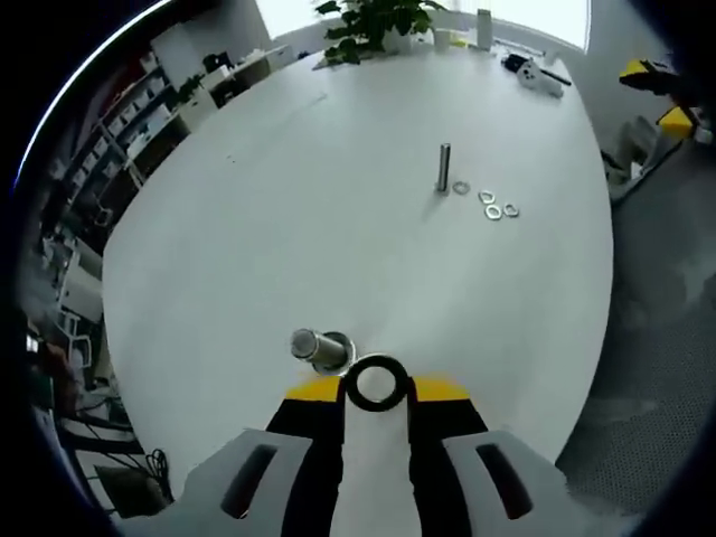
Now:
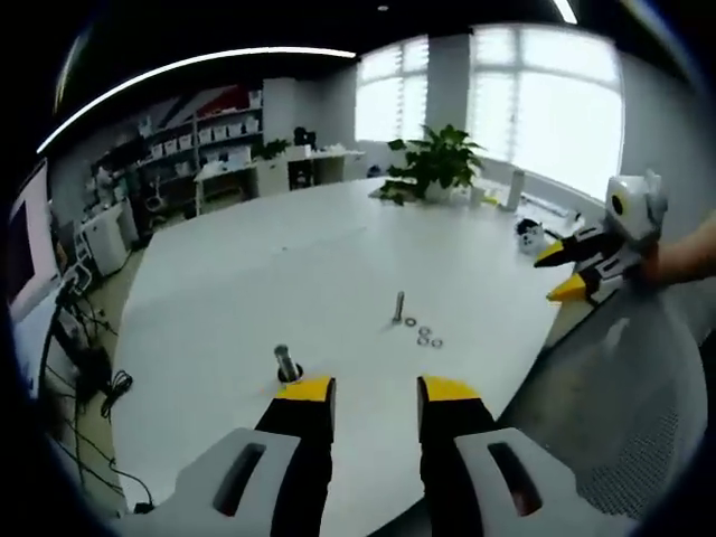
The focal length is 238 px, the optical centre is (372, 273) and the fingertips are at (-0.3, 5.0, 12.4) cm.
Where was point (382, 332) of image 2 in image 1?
[429, 213]
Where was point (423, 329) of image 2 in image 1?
[483, 195]
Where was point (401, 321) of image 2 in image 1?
[447, 191]
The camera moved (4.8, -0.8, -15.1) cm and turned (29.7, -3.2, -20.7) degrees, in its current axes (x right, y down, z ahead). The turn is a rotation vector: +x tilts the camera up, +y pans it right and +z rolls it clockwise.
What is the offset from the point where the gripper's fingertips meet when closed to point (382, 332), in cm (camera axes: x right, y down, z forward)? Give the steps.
In image 1: (429, 213)
Lens distortion: small
Without the rotation = (429, 213) rotated by (-29.7, 3.2, 20.7) degrees = (440, 365)
Parallax in x = 440 − 382 = 58 px
Pixels from centre = 440 − 372 = 68 px
Depth = (focal length × move right − pixels from centre × move ahead) / parallax = (238 × 4.8 − 68 × (-15.1)) / 58 = (1142.4 − (-1026.8)) / 58 = 2169.2 / 58 = 37.4 cm
Right of the camera ≈ 1.5 cm
Down from the camera ≈ 9.5 cm
Offset = (right, down, depth) − fingertips = (1.5, 9.5, 37.4) − (-0.3, 5.0, 12.4) = (1.8, 4.5, 25.0) cm
Between the fingers? no
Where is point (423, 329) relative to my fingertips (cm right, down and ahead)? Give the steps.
In image 1: (483, 195)
Lens distortion: too large to triangulate
Depth ≈ 37.4 cm
Right of the camera ≈ 8.3 cm
Down from the camera ≈ 9.1 cm
Offset = (right, down, depth) − fingertips = (8.3, 9.1, 37.4) − (-0.3, 5.0, 12.4) = (8.6, 4.1, 25.0) cm
Between the fingers? no
